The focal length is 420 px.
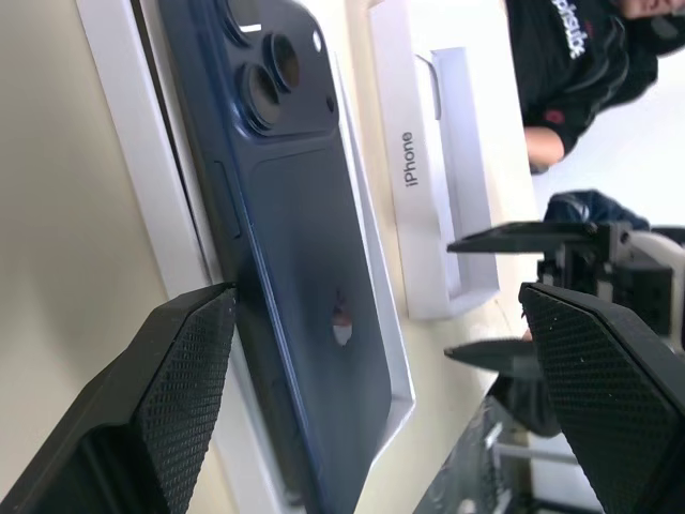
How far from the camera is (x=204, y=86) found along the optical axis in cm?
9.1

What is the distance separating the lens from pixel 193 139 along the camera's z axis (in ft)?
0.317

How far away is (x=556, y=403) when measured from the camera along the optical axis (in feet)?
0.291

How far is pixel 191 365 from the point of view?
72 mm

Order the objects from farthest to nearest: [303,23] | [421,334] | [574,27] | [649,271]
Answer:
[574,27]
[421,334]
[649,271]
[303,23]

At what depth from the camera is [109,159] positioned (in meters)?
0.109

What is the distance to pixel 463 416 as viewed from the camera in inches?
12.08

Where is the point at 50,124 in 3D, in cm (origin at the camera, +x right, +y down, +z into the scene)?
(-7.0, -3.2, 9.9)

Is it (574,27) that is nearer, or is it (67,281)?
(67,281)

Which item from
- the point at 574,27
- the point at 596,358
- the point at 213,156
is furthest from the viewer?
the point at 574,27

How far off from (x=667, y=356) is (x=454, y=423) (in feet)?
0.821

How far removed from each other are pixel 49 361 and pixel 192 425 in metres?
0.051

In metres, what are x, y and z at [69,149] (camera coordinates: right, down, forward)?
(-0.067, -0.027, 0.102)

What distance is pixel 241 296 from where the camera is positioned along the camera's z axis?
0.101m

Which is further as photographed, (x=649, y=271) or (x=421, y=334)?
(x=421, y=334)

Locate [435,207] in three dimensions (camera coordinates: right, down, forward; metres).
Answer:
(0.051, -0.029, 0.235)

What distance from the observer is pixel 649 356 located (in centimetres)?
6.4

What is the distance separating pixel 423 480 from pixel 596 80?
1003 mm

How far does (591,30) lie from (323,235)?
1.039m

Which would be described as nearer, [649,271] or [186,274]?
[186,274]

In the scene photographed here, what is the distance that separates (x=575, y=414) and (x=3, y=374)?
0.121 metres

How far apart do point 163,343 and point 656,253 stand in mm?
220

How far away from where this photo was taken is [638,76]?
3.105 feet
